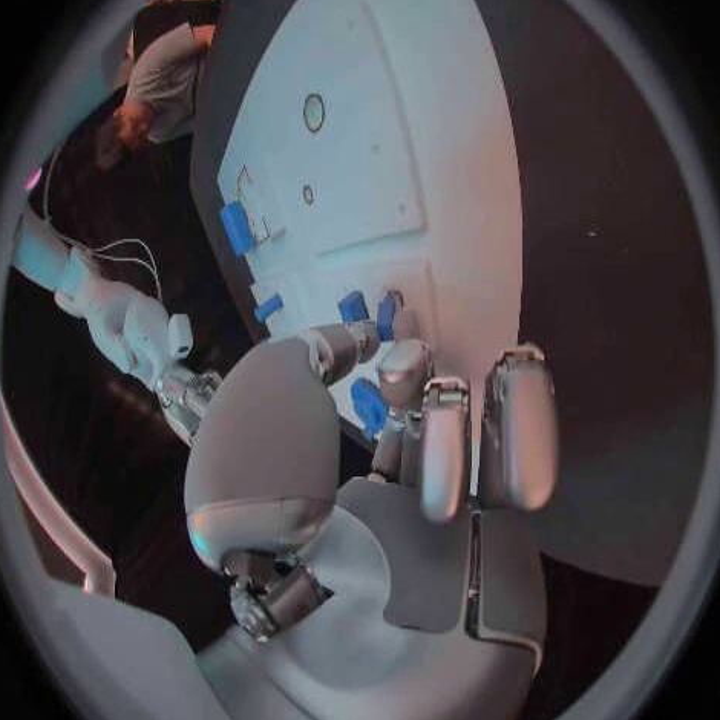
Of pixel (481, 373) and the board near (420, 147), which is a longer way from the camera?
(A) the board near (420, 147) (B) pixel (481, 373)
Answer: B
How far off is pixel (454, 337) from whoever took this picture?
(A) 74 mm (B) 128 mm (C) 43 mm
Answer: B
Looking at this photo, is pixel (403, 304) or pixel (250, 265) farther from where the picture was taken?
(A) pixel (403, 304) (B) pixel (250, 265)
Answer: B
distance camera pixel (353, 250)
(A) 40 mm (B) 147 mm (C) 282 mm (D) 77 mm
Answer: B
